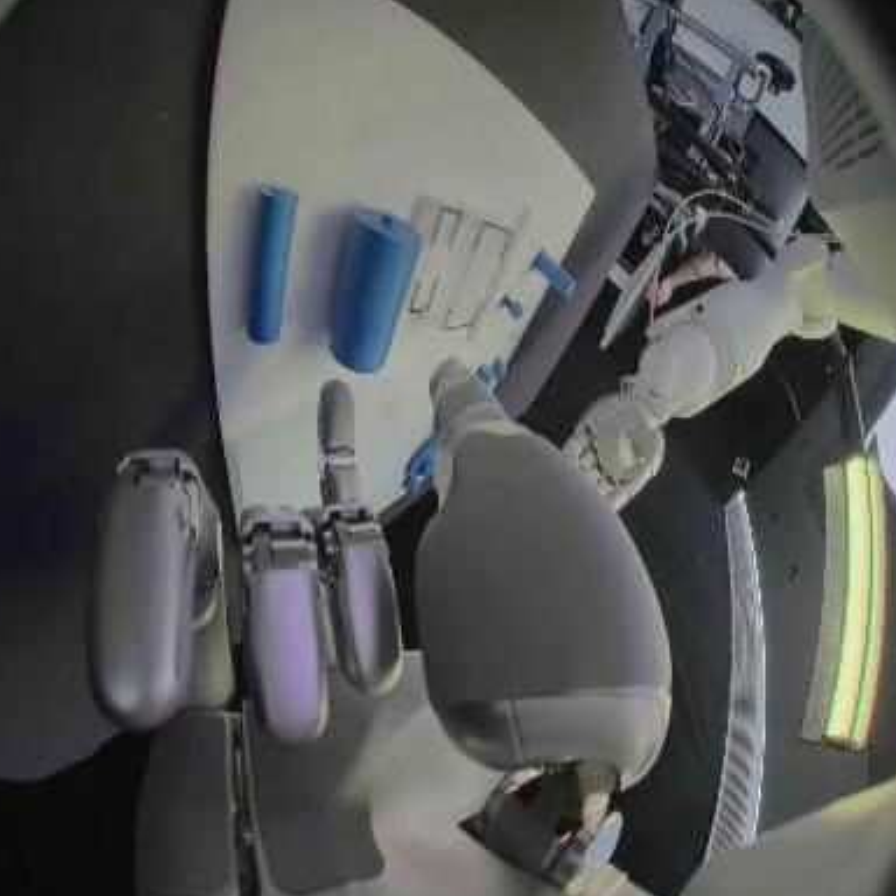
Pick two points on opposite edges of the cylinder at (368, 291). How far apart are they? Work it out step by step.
Real size: about 3.1 cm
Endpoints: (339, 284), (405, 301)
Size in pixels = sqrt((405 - 339)^2 + (301 - 284)^2) = 68 px
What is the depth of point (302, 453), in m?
0.215
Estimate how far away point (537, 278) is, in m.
0.306
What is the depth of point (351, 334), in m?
0.143
